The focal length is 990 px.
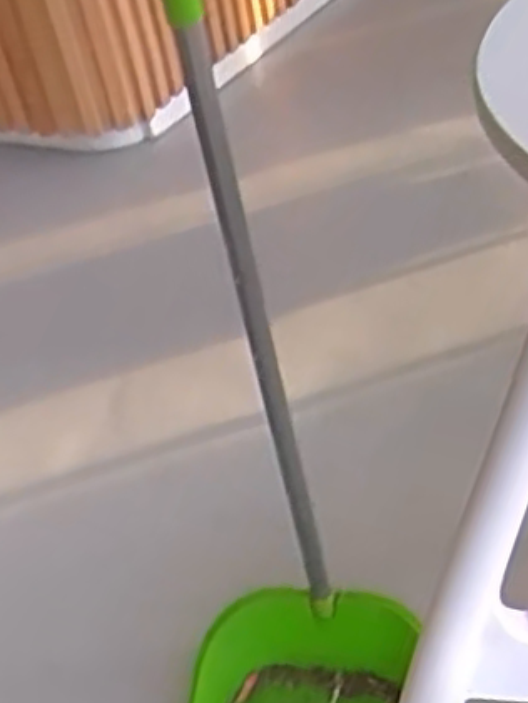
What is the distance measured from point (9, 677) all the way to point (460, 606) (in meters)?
0.86

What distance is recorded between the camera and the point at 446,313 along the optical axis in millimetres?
1726

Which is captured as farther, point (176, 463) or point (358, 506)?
point (358, 506)

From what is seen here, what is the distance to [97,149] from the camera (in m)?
2.39

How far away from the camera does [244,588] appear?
1096 millimetres

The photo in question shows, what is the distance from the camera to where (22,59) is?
6.957 feet

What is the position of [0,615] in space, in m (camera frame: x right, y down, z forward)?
(-0.339, 0.341, 1.288)

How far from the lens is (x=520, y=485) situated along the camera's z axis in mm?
469

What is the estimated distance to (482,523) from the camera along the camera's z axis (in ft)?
1.56

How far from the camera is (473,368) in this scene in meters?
1.47

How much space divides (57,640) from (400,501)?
646 mm

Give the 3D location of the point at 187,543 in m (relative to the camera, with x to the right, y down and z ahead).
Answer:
(-0.094, 0.240, 1.236)

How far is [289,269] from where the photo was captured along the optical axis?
1928 mm

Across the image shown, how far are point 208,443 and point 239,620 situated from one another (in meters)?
0.41

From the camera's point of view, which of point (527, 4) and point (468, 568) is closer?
point (468, 568)

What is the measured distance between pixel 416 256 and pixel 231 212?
107.9 cm

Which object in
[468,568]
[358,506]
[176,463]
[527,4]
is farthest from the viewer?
[358,506]

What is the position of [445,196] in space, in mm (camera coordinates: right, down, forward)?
(343, -292, 1868)

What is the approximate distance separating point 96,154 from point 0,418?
0.98 meters

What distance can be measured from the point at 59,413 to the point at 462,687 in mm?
1198

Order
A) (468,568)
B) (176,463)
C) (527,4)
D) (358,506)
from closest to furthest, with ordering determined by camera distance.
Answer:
(468,568)
(527,4)
(176,463)
(358,506)

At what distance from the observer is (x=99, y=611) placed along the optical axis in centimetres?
121.1
